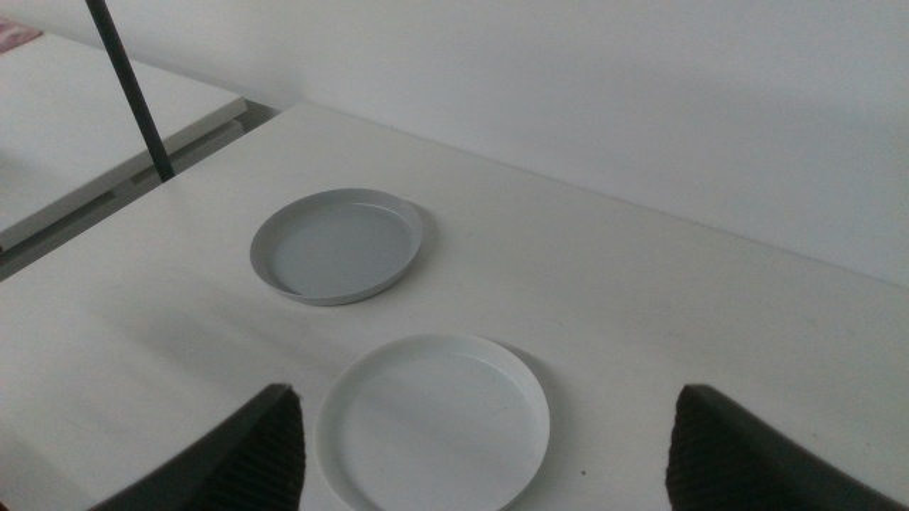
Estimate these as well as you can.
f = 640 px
Along where the gripper points, the separation between its tips and the white bowl at column 432, row 420 is 14 inches.
To grasp the white bowl at column 432, row 420, the jaws have to slide left.
